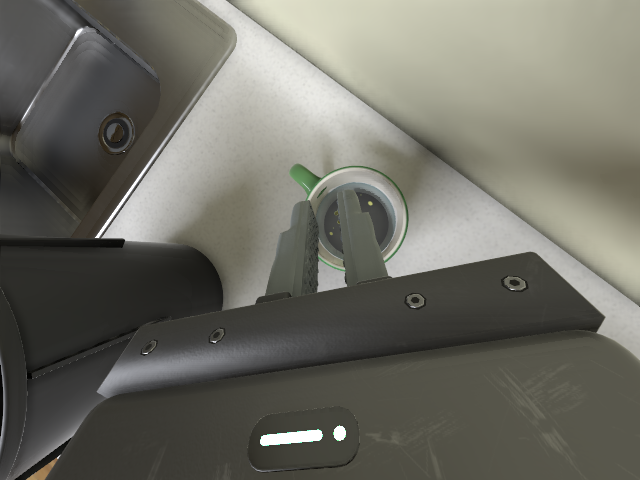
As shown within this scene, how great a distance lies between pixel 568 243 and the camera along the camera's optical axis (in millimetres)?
238

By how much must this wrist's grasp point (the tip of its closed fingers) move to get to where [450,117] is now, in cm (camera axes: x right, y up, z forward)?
(10.0, 8.0, 5.1)

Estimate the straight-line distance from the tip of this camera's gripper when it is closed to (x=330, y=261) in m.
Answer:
0.054

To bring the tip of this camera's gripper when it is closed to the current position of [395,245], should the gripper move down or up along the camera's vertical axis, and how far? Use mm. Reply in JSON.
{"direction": "down", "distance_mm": 22}

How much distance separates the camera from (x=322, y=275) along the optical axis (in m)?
0.290

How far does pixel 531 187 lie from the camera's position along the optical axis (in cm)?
20.6

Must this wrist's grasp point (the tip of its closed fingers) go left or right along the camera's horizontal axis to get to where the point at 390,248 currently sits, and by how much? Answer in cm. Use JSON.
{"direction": "right", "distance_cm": 5.0}

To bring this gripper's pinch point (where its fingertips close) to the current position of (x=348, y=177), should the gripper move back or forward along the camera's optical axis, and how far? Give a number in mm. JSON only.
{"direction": "forward", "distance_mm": 56}

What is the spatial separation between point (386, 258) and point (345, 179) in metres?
0.075

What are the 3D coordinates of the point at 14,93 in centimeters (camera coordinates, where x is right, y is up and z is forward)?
(-64.7, 31.0, 53.7)

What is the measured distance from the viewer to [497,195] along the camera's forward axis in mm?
254

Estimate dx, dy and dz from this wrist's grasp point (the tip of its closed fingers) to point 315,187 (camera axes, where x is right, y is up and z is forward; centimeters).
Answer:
(-0.8, 2.2, 4.2)

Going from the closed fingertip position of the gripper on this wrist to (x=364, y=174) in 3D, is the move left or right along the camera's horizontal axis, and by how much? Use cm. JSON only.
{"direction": "right", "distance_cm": 3.0}

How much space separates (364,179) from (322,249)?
0.068 meters

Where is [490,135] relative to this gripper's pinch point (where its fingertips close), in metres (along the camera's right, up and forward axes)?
(0.122, 0.060, 0.037)

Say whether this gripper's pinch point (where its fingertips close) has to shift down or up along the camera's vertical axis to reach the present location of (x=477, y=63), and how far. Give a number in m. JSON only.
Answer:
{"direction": "up", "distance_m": 0.084}

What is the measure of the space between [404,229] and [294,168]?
0.102 m

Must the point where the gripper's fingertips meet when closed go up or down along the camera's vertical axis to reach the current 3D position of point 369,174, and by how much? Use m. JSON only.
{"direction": "up", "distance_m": 0.032}

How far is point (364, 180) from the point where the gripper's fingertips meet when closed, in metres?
0.078

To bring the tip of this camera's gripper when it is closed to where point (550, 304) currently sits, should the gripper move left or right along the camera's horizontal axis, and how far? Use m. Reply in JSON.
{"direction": "right", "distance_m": 0.040}
